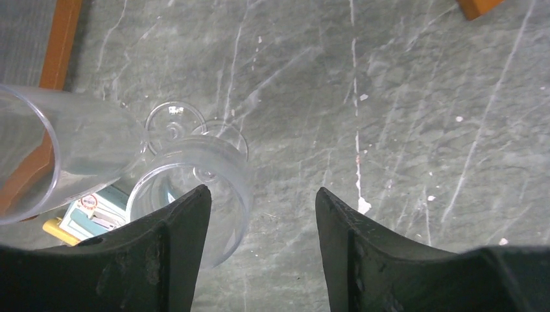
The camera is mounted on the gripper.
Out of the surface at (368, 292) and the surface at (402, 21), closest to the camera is the surface at (368, 292).
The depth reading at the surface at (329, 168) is 31.6 cm.
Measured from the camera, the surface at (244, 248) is 32.6 cm away.
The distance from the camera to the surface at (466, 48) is 30.1 cm.
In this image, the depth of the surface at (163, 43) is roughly 29.6 cm.
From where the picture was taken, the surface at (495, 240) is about 32.9 cm away.
